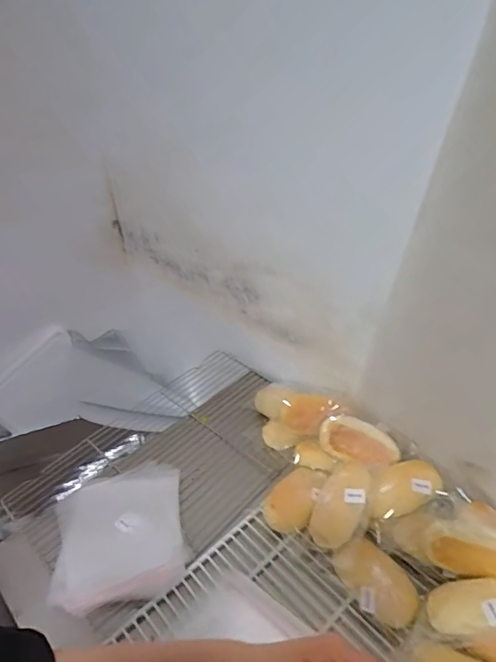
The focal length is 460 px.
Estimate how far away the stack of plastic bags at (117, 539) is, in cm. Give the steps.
Endpoints: (143, 464), (142, 599)
Actual size ~ 21.2 cm
Size in pixels = sqrt((143 - 142)**2 + (599 - 464)**2) = 135 px
Distance from the camera = focal length * actual size / size in pixels = 460 * 21.2 / 135 = 72.2 cm
